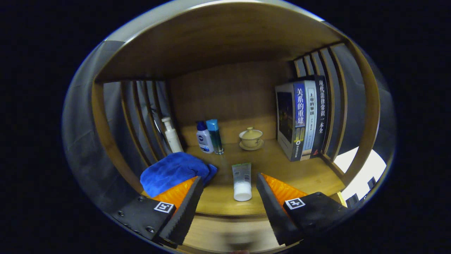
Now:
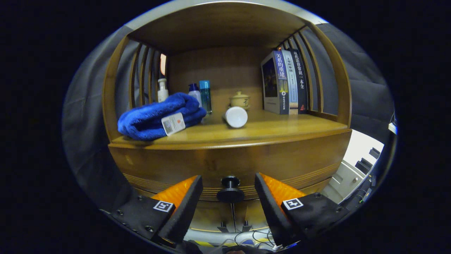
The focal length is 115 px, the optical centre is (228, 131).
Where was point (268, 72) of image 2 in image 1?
[284, 108]
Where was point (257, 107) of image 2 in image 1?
[270, 138]
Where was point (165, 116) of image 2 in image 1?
hidden
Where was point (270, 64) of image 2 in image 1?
[288, 99]
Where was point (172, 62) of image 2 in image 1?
[172, 87]
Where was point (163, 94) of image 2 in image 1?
[171, 135]
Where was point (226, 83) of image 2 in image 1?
[236, 113]
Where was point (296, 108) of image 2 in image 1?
[309, 154]
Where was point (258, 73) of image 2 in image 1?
[272, 99]
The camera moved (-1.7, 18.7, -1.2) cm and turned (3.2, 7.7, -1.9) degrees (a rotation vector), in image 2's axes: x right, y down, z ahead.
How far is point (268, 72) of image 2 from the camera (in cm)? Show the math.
Same point in image 1: (284, 108)
Lens distortion: too large to triangulate
Depth: about 35.5 cm
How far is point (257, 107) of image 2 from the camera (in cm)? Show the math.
Same point in image 1: (270, 138)
Lens distortion: too large to triangulate
Depth: about 50.5 cm
